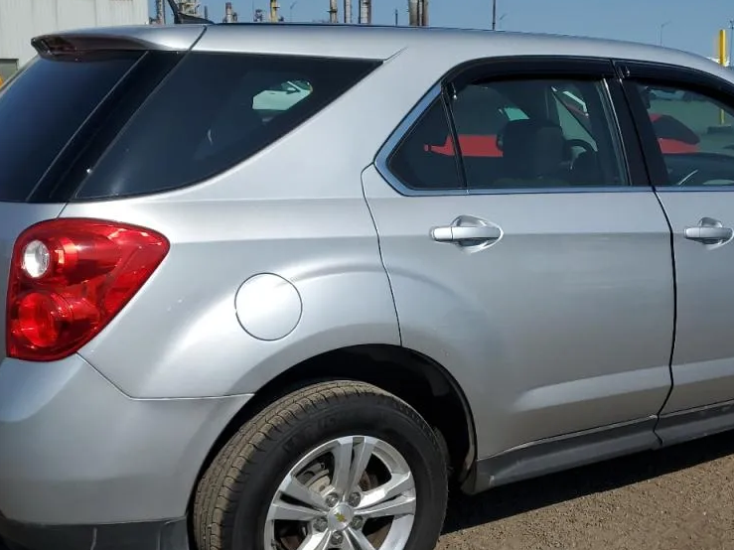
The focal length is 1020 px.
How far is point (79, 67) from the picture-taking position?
9.89 ft

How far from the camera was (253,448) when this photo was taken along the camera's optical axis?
2705 mm

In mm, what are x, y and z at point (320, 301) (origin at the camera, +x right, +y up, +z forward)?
(-125, -71, 2761)

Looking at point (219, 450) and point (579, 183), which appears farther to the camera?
point (579, 183)

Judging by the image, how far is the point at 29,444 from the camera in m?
2.55

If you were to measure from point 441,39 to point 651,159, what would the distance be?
896mm

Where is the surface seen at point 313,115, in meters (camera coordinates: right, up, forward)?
(-0.15, 0.46, 2.94)

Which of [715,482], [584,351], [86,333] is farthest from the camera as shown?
[715,482]

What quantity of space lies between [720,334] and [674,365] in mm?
232

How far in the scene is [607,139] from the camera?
139 inches

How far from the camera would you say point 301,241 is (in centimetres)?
277

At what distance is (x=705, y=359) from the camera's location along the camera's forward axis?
11.9ft

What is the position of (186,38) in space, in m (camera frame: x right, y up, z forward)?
(-0.51, 0.67, 2.89)

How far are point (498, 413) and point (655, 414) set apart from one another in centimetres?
74

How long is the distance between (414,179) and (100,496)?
1258mm

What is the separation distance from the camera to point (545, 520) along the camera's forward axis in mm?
3776

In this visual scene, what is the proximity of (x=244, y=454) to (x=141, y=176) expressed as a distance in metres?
0.78

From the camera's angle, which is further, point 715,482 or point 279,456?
point 715,482

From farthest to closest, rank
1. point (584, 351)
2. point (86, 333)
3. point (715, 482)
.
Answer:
point (715, 482) > point (584, 351) > point (86, 333)

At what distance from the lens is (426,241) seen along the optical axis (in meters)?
2.97

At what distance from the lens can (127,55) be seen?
2901 millimetres

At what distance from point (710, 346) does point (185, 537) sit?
6.50ft

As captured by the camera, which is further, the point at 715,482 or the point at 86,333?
the point at 715,482
